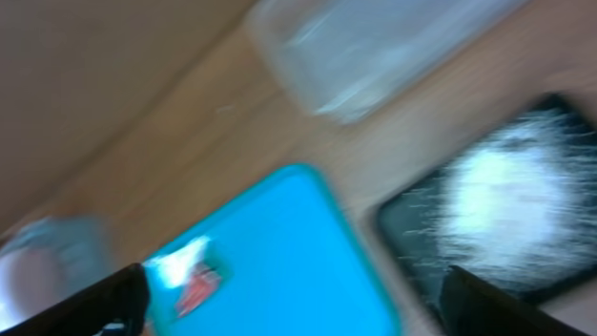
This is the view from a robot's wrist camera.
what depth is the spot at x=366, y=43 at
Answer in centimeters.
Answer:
Relative to the camera, the spot at x=366, y=43 sits at a depth of 46.4 centimeters.
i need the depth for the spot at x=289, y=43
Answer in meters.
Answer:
The camera sees the spot at x=289, y=43 at a depth of 0.506 meters.
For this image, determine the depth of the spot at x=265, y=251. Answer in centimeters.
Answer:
The spot at x=265, y=251 appears at a camera distance of 50.5 centimeters.
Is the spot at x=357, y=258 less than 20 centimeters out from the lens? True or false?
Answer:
false
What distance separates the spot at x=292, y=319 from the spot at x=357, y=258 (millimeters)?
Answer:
The estimated distance from the spot at x=357, y=258 to the spot at x=292, y=319 is 145 millimeters.
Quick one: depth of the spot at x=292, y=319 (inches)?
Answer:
The distance between the lens and the spot at x=292, y=319 is 18.8 inches.
